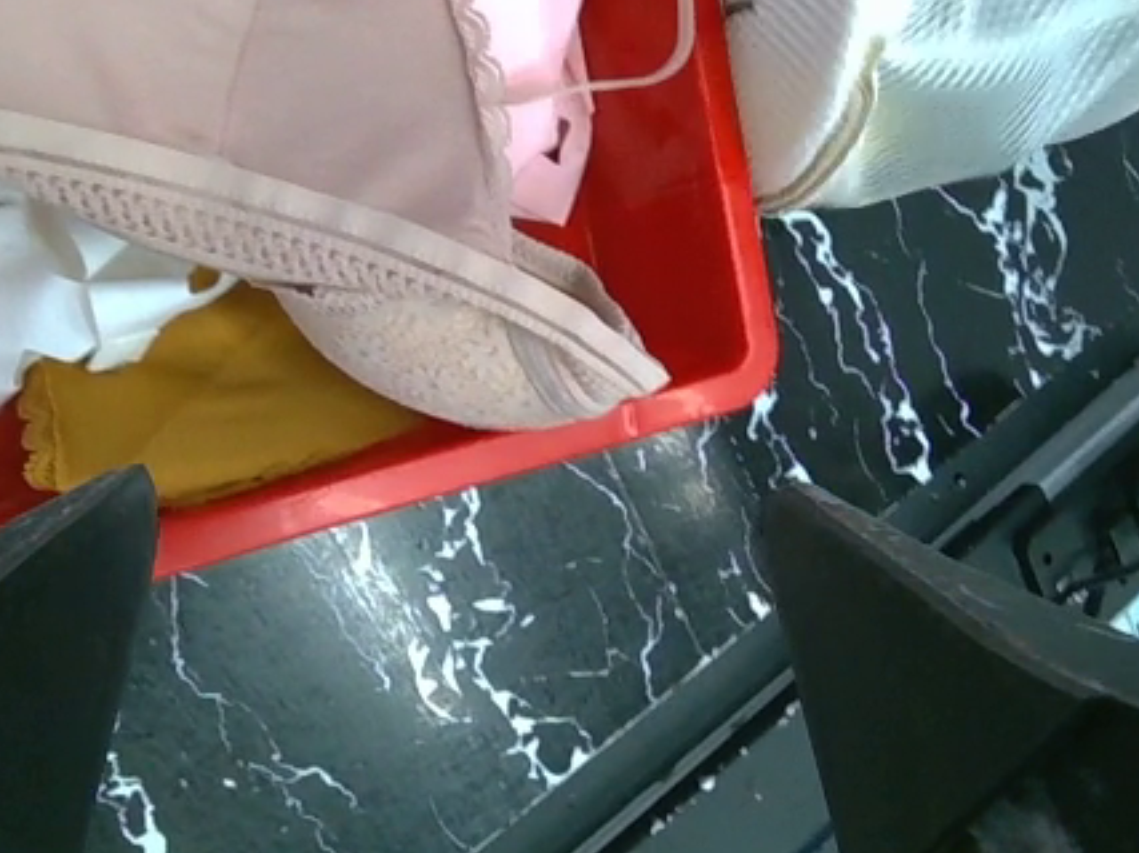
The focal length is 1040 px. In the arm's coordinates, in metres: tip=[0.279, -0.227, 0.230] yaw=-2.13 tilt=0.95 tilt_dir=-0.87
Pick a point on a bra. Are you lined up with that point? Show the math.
Bra: pixel (204, 35)
Where the gripper would land, going straight down: (247, 445)
Error right in the image: about -0.018 m
Error up in the image: about 0.104 m
Image right, in the arm's axes = (cos(yaw), sin(yaw)) = (cos(-2.13), sin(-2.13)) = (-0.531, -0.848)
Image up, in the arm's axes = (-sin(yaw), cos(yaw)) = (0.848, -0.531)
Move = error right * image right + error up * image up = -0.018 * (-0.531, -0.848) + 0.104 * (0.848, -0.531) = (0.098, -0.040) m
Target = tip + move = (0.279, -0.227) + (0.098, -0.040) = (0.377, -0.267) m
Length of the move = sqrt(0.098^2 + (-0.040)^2) = 0.106 m
Lined up (within 0.02 m)? 0.106 >= 0.02, so no
